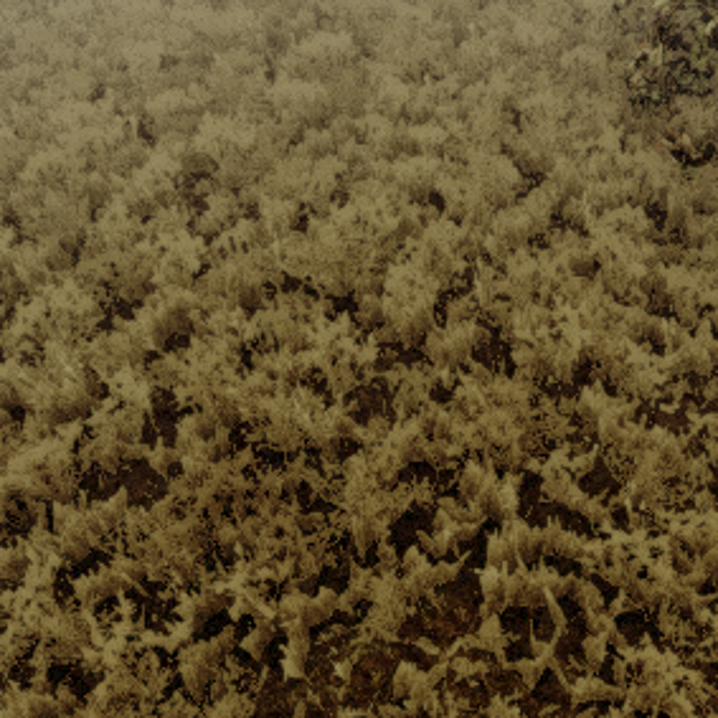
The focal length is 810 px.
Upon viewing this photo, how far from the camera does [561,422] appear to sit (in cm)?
536

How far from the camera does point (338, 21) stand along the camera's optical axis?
31.5 ft

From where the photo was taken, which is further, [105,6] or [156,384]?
[105,6]

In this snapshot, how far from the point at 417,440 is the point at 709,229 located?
10.4 feet

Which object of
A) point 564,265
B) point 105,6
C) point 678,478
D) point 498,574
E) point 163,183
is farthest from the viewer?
point 105,6

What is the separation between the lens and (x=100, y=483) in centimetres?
611

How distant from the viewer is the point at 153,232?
310 inches

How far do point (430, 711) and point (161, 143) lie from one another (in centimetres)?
584

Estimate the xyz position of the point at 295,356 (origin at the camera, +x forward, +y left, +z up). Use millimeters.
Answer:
(6229, 438, 63)

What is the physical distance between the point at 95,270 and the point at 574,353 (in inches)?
162

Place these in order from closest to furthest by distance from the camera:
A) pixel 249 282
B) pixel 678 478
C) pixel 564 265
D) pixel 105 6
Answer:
pixel 678 478 → pixel 564 265 → pixel 249 282 → pixel 105 6

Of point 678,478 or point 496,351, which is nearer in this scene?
point 678,478

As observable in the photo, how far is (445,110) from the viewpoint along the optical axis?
832 centimetres

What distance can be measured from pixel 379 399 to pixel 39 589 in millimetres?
2429

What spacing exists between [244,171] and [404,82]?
85.7 inches

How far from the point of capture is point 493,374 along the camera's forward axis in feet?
20.5

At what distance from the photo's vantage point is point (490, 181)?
7.35 m

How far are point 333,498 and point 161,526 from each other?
1099 millimetres

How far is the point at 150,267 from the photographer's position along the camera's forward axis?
726cm

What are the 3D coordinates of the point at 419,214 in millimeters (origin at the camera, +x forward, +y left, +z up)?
(7361, -571, 1351)

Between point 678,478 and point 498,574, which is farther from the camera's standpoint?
point 678,478

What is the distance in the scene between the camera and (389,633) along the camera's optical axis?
16.5 feet

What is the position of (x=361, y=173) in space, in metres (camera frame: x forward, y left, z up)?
(8.09, -0.04, 1.89)
